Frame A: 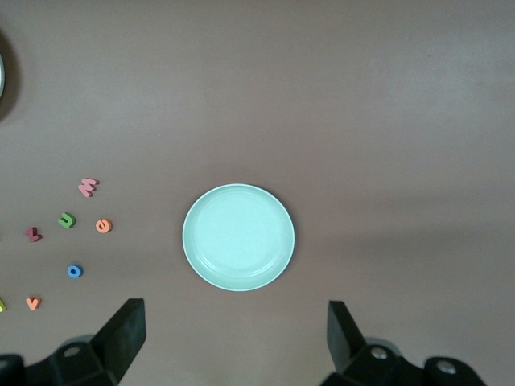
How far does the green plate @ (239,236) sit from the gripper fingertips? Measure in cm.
Approx. 40.6 cm
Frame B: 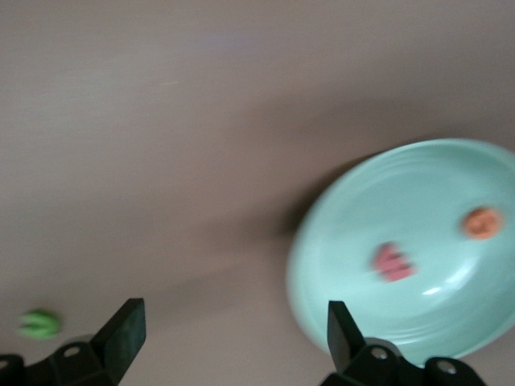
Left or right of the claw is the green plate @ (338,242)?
Right
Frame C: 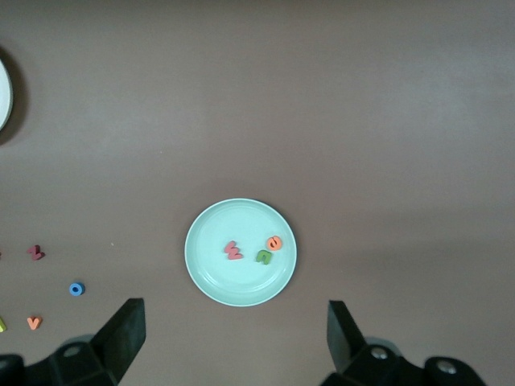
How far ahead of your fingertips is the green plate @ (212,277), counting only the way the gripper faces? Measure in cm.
Approx. 39.8 cm
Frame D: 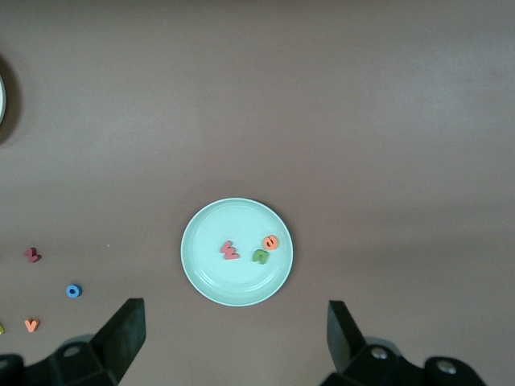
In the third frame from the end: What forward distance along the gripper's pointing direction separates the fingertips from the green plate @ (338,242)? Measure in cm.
Approx. 8.5 cm
